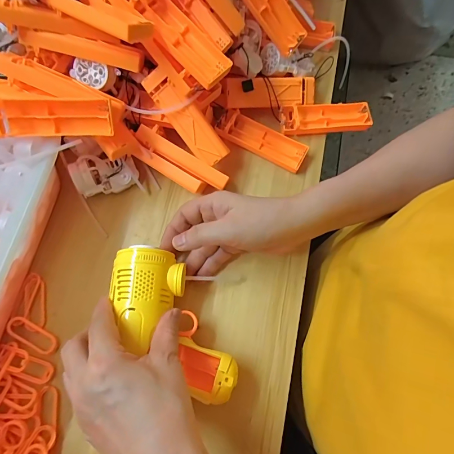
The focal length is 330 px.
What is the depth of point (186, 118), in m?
0.329
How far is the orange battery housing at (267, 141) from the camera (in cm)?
38.4
